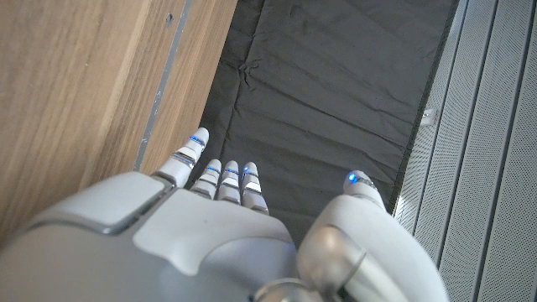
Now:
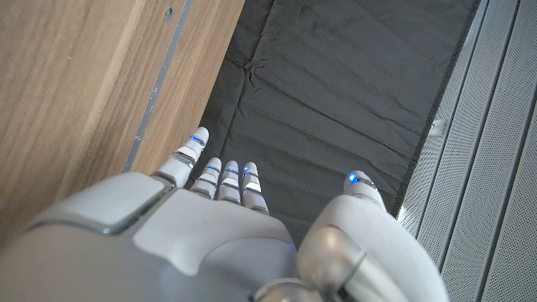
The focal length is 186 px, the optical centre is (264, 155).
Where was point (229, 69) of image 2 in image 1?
[224, 71]
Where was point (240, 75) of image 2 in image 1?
[235, 77]
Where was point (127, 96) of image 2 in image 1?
[135, 99]
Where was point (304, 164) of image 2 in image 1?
[302, 160]
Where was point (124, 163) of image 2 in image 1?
[133, 165]
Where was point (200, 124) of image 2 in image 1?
[200, 125]
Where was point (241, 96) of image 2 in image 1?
[237, 97]
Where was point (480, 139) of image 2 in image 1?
[470, 126]
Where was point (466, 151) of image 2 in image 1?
[457, 138]
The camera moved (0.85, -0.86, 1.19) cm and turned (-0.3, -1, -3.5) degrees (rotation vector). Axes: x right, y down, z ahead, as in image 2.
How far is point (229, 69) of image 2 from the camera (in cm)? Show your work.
Match in image 1: (224, 71)
Lens distortion: small, but non-square pixels can throw off triangulation
Estimated depth ≈ 58.9 cm
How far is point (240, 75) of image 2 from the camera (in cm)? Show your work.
Match in image 1: (235, 77)
Lens distortion: small, but non-square pixels can throw off triangulation
Estimated depth ≈ 59.9 cm
